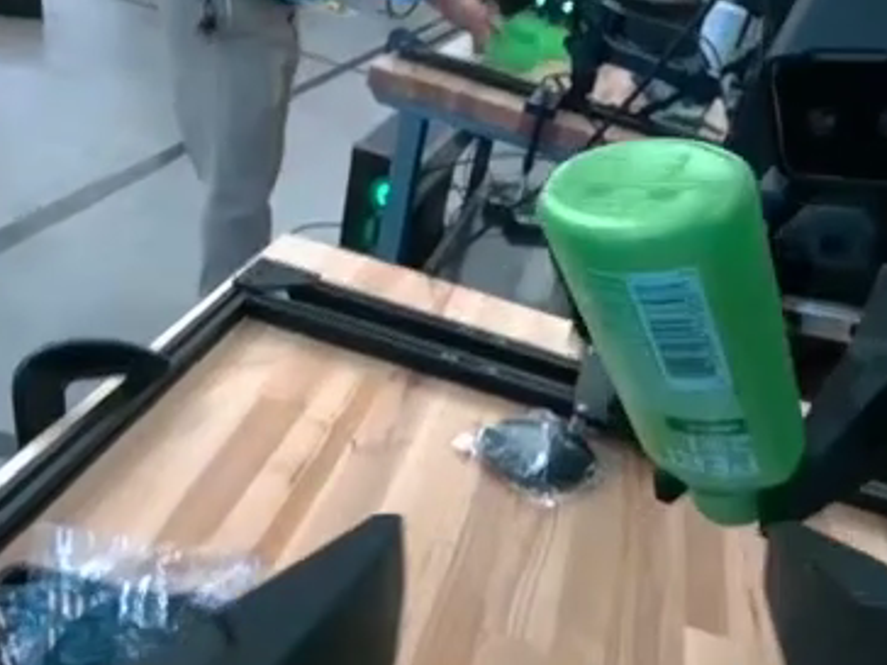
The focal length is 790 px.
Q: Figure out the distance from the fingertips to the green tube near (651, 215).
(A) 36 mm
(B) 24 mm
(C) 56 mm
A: (C) 56 mm
